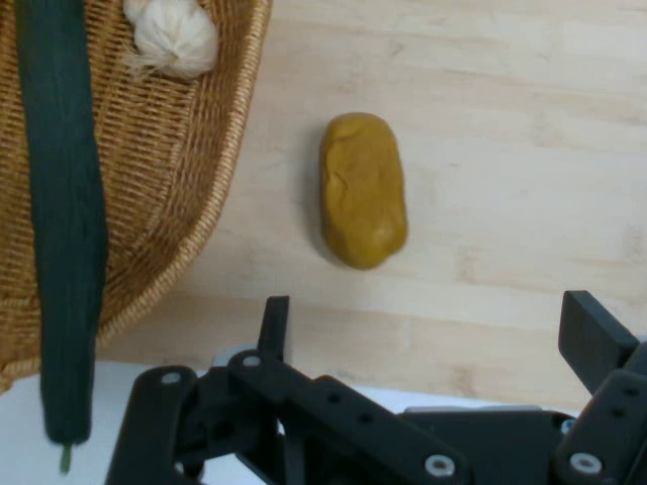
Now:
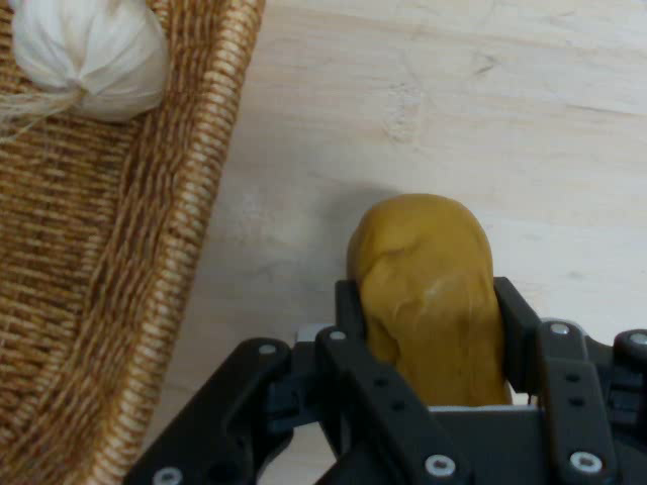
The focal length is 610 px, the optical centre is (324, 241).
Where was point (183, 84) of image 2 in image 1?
[223, 59]
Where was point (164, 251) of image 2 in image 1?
[230, 118]
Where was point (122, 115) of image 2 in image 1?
[193, 73]
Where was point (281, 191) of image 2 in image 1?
[281, 121]
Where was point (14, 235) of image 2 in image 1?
[130, 145]
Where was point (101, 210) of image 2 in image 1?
[179, 130]
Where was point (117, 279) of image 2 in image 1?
[191, 166]
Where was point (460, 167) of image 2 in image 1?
[385, 106]
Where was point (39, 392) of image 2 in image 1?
[148, 229]
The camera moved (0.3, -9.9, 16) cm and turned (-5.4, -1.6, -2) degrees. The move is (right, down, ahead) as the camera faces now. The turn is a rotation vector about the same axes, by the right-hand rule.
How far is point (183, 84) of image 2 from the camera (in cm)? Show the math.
Same point in image 1: (223, 59)
Lens distortion: small
With the camera's turn undone = (223, 59) rotated by (5.4, 1.6, 2) degrees = (245, -8)
Disparity in y = -8 − 84 = -92 px
Pixels from centre = -8 − 241 = -249 px
Depth = (focal length × move down − pixels from centre × move ahead) ÷ disparity = (610 × (-9.9) − (-249) × 16) ÷ (-92) = (-6039 − (-3984)) ÷ (-92) = -2055 ÷ (-92) = 22.3 cm
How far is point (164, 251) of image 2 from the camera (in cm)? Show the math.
Same point in image 1: (230, 118)
Lens distortion: small
With the camera's turn undone = (230, 118) rotated by (5.4, 1.6, 2) degrees = (251, 54)
Disparity in y = 54 − 251 = -197 px
Pixels from centre = 54 − 241 = -187 px
Depth = (focal length × move down − pixels from centre × move ahead) ÷ disparity = (610 × (-9.9) − (-187) × 16) ÷ (-197) = (-6039 − (-2992)) ÷ (-197) = -3047 ÷ (-197) = 15.5 cm
